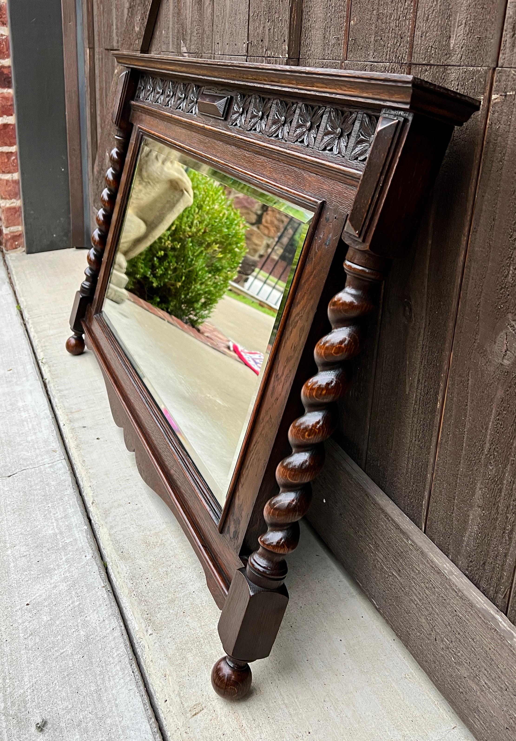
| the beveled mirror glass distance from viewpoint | 138.3 centimeters |
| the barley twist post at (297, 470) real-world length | 52.0 centimeters |
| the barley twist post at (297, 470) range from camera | 97.2 centimeters |
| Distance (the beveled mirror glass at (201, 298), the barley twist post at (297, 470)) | 48.7 centimeters |
